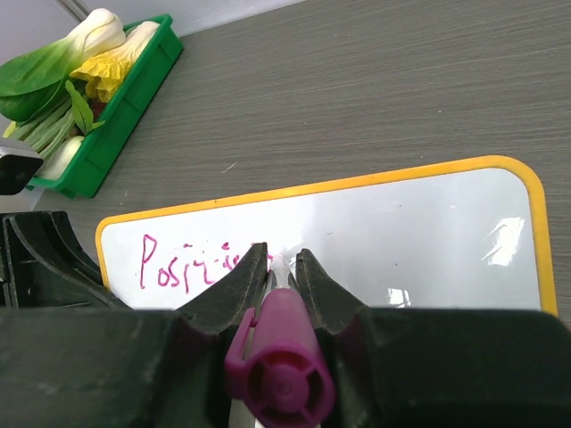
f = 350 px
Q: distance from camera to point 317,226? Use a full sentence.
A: The distance between the lens and point 317,226 is 19.8 cm.
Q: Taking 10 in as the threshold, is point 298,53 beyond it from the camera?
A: Yep
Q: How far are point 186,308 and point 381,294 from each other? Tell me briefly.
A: Straight-line distance, point 186,308 to point 381,294: 13.0 cm.
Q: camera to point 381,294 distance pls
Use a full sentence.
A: In this image, the depth of point 381,294 is roughly 18.6 cm.
